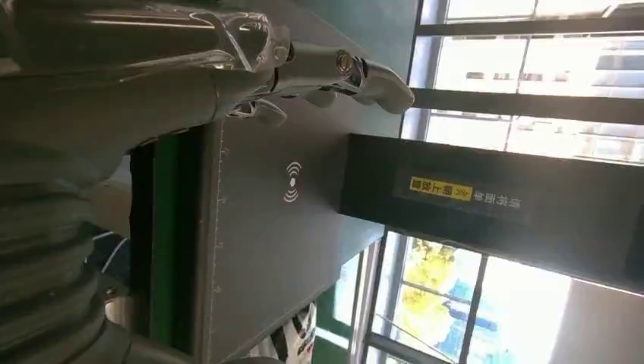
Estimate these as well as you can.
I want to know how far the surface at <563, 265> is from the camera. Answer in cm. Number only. 40.2
